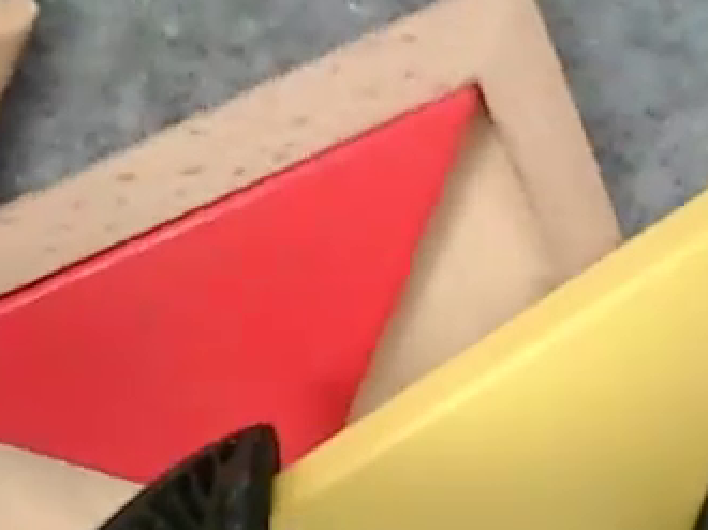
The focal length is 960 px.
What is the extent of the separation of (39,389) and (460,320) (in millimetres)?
58

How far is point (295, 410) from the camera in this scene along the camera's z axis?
5.26 inches

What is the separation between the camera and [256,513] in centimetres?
10.5

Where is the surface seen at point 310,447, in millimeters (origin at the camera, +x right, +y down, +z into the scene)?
(-6, 26, 136)

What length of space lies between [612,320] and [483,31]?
42mm

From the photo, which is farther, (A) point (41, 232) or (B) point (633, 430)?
(A) point (41, 232)

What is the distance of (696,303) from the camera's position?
0.097 metres

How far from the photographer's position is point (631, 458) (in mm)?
105

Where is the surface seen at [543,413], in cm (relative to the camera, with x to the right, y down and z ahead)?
(2.0, 1.6, 10.1)

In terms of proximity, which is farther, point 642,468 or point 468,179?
point 468,179

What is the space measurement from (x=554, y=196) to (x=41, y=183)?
0.069 m

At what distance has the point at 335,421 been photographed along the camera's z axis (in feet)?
0.443

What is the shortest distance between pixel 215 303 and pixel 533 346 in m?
0.047

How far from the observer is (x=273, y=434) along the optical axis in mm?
117

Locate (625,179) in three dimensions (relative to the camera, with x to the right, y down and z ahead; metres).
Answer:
(0.038, -0.012, 0.134)

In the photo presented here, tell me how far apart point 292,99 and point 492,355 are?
4.1 cm

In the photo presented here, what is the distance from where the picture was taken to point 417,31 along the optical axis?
118 millimetres

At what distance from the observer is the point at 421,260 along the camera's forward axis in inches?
5.31

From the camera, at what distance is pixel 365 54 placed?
11.8 centimetres

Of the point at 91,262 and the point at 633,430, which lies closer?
the point at 633,430
